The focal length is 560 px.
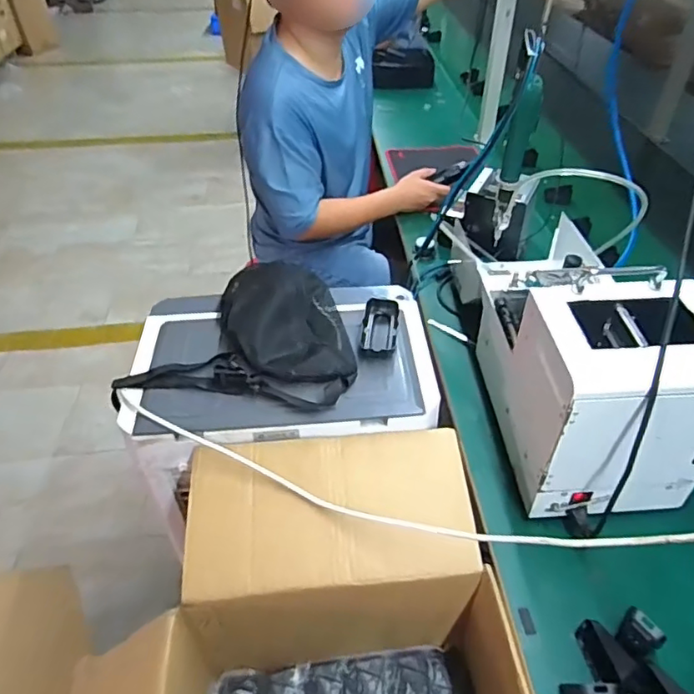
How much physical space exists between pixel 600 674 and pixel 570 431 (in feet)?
0.921

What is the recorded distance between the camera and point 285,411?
763 mm

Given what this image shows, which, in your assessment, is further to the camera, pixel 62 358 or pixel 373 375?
pixel 62 358

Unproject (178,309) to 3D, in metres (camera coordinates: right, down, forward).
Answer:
(-0.278, -0.064, 0.935)

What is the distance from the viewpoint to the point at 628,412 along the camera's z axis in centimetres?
61.8

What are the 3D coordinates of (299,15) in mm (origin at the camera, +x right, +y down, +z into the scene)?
(-103, -716, 1178)

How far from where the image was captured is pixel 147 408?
784mm

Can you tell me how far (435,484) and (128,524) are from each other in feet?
4.457

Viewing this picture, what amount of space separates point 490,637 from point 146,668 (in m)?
0.388

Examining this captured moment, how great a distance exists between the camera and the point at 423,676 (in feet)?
2.643

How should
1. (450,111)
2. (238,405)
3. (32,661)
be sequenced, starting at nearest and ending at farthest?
(238,405)
(32,661)
(450,111)

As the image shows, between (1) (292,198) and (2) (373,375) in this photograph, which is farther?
(1) (292,198)

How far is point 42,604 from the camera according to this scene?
109.9 cm

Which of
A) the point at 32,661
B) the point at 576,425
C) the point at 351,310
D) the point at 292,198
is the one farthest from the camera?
the point at 292,198

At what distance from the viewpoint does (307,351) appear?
800 mm

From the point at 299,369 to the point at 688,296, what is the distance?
51.6 centimetres

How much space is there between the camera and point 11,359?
2.148 m

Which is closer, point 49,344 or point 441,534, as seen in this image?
point 441,534

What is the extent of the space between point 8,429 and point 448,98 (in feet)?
6.662

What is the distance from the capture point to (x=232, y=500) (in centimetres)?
72.3

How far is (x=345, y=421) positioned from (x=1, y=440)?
183.3 centimetres

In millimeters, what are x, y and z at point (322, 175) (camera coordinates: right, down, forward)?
(-57, -407, 1312)

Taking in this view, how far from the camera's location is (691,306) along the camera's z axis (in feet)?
2.217
